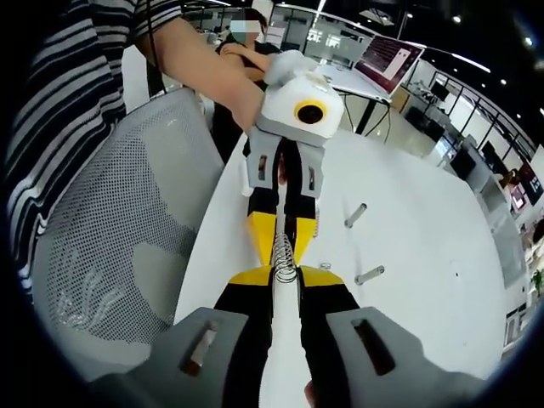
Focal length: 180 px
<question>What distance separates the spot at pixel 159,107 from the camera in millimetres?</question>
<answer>196</answer>
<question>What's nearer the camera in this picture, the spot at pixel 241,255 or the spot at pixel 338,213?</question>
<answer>spot at pixel 241,255</answer>
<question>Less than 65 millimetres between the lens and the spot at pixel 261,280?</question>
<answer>no</answer>
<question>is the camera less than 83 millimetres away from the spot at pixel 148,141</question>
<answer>no</answer>
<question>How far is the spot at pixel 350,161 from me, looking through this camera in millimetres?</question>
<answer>485</answer>
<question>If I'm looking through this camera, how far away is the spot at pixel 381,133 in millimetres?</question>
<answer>2311</answer>
